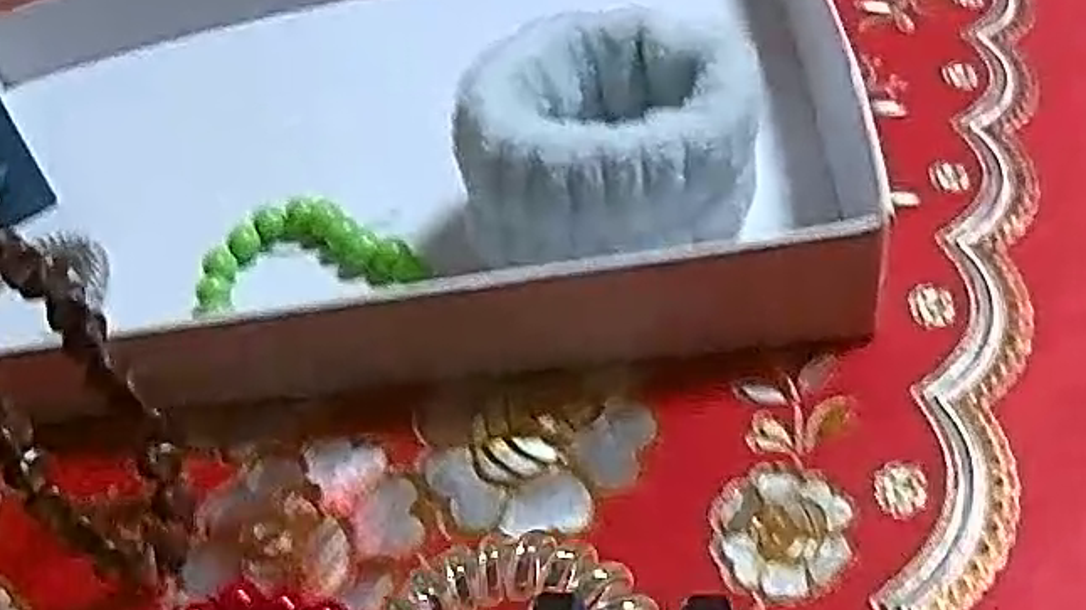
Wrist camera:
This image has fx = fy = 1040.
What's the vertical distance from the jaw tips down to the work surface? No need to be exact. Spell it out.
six centimetres
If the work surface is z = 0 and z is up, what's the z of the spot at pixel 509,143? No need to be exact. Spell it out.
five centimetres
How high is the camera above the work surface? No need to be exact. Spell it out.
eighteen centimetres
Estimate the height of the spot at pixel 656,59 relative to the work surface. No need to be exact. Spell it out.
four centimetres
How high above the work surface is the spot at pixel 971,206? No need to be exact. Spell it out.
zero centimetres
